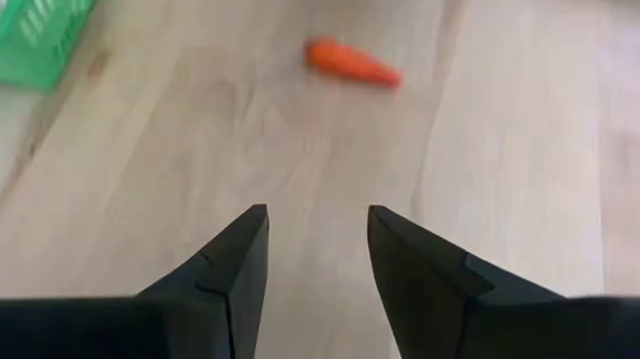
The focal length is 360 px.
Input: Turning the picture 90 degrees clockwise into portrait, which half would hold the green basket at (19,56), the bottom or top?
Output: top
Input: Would lifting the green basket at (19,56) straight up in the picture leave it on the right side of the image?
Output: no
